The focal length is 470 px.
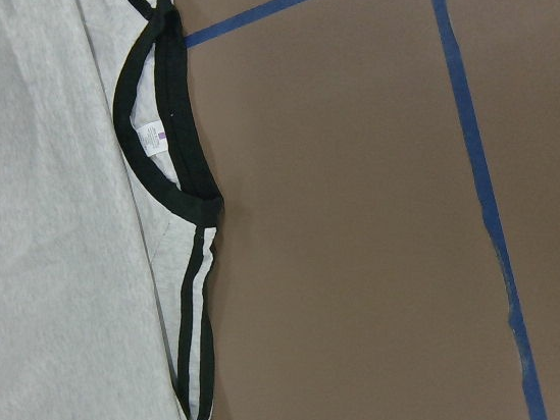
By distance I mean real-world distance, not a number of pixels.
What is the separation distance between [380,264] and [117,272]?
0.219m

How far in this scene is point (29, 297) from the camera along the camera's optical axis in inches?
17.19

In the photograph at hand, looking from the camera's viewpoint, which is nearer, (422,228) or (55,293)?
(422,228)

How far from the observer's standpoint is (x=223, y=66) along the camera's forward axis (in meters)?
0.372

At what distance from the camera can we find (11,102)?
0.447 meters

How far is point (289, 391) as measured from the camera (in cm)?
35.1

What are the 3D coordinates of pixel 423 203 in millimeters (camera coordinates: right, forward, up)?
(98, 319, 4)

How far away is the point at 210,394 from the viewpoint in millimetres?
371

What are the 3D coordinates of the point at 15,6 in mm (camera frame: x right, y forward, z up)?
(-245, 446, 189)

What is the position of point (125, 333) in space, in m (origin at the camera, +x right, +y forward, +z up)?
(-0.129, 0.398, -0.104)

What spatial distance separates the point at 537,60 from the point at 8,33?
17.65 inches

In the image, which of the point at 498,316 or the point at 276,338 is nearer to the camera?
the point at 498,316

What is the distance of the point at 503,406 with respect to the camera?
0.983ft

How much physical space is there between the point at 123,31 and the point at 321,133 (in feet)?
0.633

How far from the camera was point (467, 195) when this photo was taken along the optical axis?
0.309 metres

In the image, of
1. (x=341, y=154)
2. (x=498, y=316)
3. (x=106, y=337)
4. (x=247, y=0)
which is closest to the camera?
(x=498, y=316)

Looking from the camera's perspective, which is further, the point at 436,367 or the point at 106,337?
the point at 106,337

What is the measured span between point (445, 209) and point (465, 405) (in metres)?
0.131

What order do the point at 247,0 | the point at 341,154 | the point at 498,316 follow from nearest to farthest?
the point at 498,316 → the point at 341,154 → the point at 247,0

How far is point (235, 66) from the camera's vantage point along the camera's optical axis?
1.209 ft

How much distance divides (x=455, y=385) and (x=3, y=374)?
0.403 meters

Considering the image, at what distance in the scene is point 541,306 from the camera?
0.293 metres
